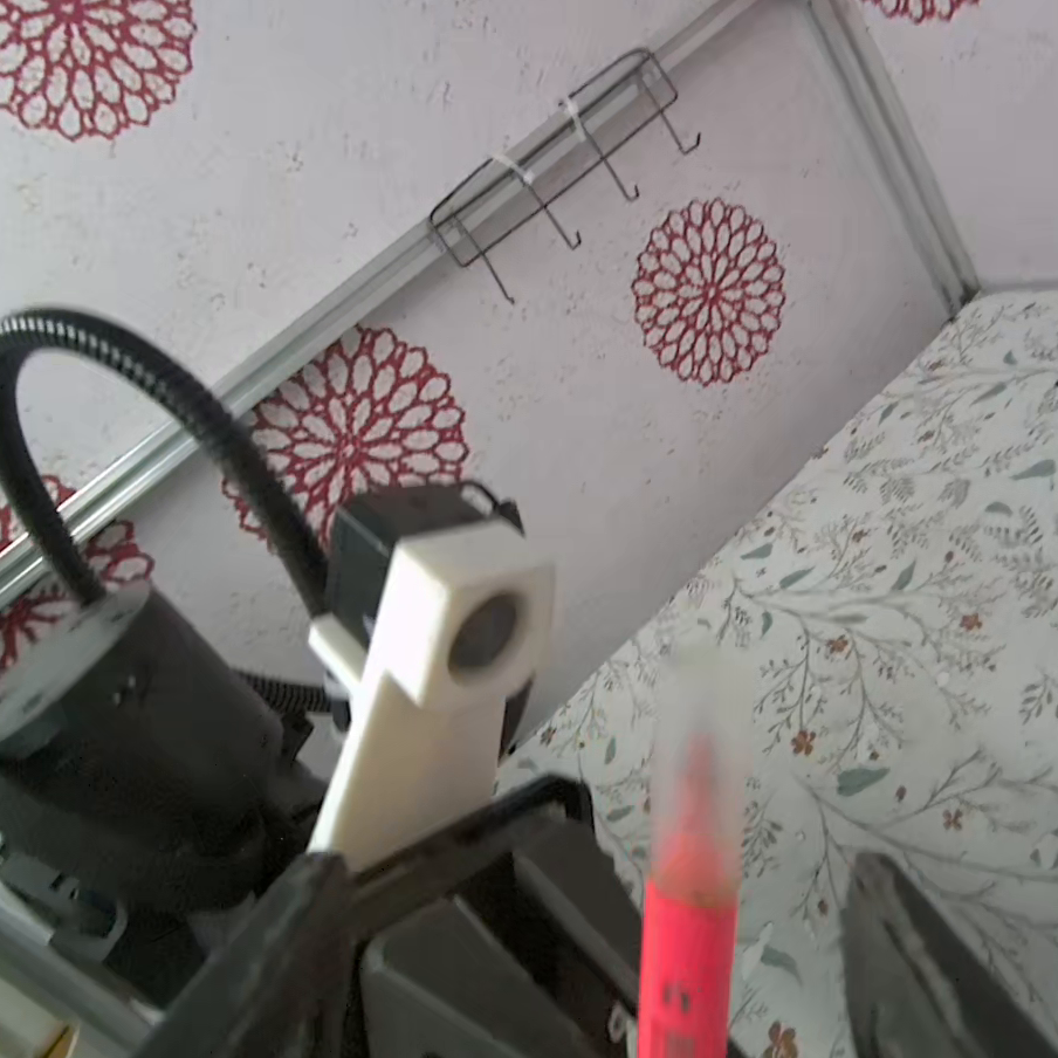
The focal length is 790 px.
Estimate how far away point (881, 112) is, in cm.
79.1
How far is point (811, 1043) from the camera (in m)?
0.363
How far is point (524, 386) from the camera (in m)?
0.728
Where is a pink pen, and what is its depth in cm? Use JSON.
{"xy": [670, 982], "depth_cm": 12.4}
